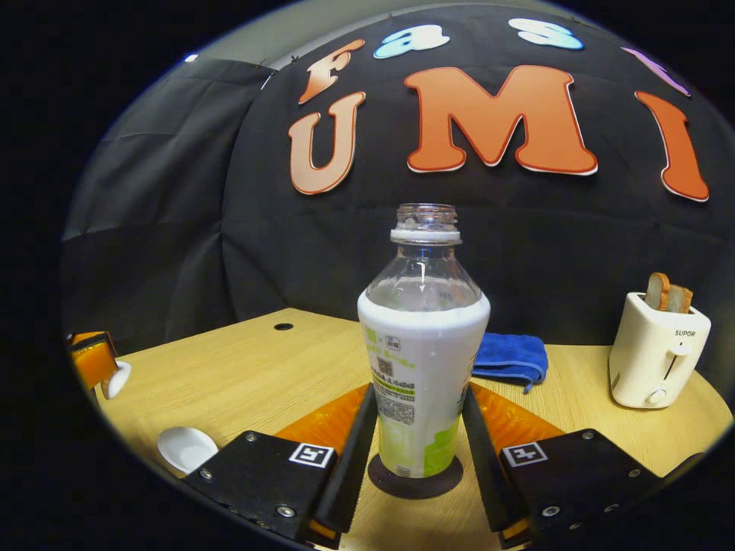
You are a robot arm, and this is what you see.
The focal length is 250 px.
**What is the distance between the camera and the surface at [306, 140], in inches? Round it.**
Approximately 21 inches

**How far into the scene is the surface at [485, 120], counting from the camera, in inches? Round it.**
Approximately 11 inches

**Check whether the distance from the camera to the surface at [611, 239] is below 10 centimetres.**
No

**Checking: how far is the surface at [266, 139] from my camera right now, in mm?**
Approximately 572 millimetres

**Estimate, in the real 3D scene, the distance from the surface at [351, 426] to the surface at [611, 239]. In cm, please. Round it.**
Approximately 44 centimetres

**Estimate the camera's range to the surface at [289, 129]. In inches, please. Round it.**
Approximately 22 inches

